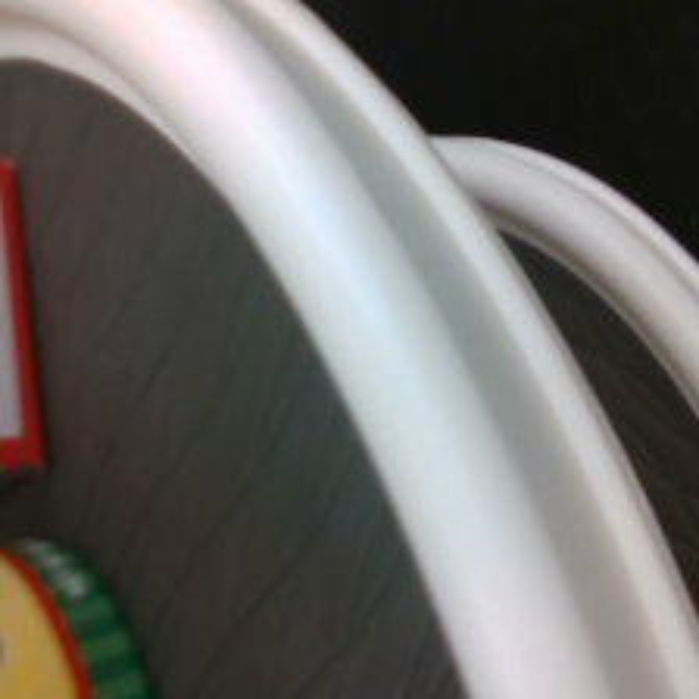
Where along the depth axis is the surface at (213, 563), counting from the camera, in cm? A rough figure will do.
Around 10 cm.
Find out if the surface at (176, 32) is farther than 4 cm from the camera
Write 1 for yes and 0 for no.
1
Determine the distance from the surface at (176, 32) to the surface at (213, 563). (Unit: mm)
Looks like 47 mm.
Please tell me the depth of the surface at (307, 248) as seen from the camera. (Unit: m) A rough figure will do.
That's 0.09 m.
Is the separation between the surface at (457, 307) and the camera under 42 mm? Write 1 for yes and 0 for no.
0
